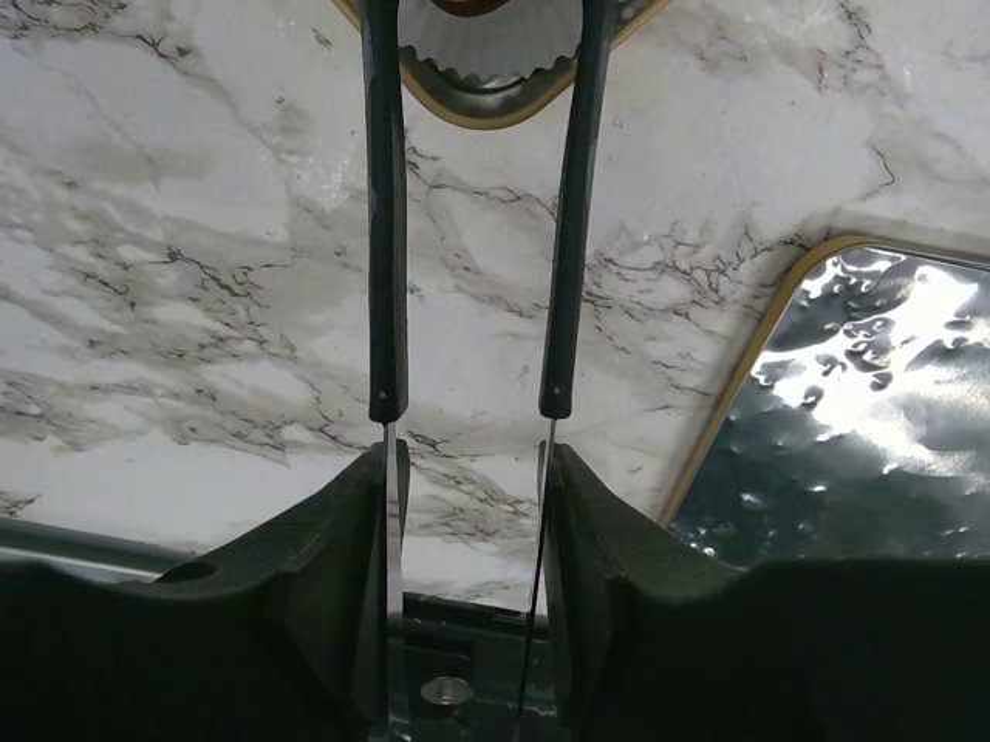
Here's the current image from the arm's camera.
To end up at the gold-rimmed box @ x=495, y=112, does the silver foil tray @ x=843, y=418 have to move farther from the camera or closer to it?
Closer

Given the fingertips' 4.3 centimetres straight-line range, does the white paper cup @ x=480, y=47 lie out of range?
Yes

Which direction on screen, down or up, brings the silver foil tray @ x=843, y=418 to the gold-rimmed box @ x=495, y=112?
Up

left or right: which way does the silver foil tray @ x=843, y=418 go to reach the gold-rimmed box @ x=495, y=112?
Left

